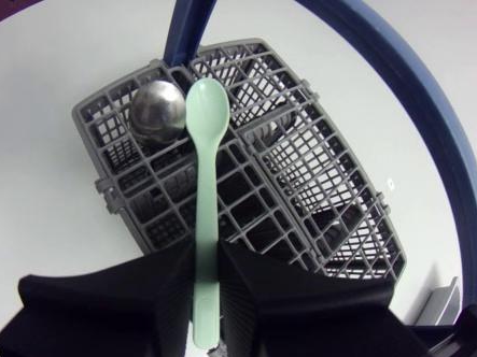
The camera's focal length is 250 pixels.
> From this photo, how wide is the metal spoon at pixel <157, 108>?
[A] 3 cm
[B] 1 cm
A
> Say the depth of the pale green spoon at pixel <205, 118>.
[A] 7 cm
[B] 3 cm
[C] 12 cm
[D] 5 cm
C
